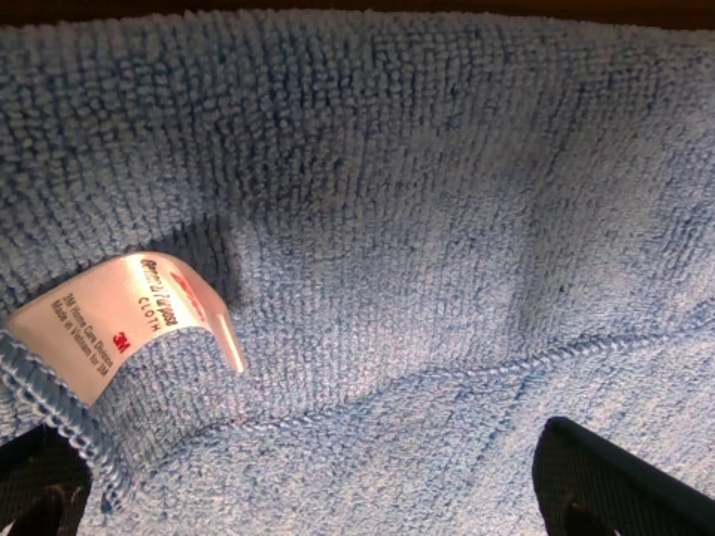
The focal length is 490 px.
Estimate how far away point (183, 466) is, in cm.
11.3
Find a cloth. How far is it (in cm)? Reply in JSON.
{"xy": [462, 194], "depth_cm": 8.7}
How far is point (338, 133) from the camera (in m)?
0.070
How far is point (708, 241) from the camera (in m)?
0.109
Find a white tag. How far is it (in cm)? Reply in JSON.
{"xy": [142, 297], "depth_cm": 7.9}
